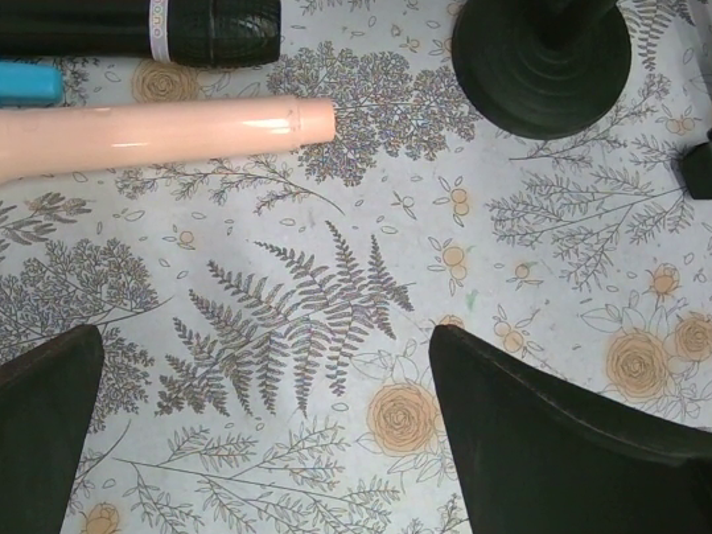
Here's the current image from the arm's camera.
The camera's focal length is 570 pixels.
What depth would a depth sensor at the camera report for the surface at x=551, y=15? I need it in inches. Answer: around 13.9 inches
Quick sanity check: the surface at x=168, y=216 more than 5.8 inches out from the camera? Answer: yes
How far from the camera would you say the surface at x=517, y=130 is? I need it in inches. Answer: around 14.1 inches
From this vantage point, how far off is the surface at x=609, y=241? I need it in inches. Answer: around 14.5 inches
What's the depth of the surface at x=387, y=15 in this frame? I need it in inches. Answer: around 13.9 inches
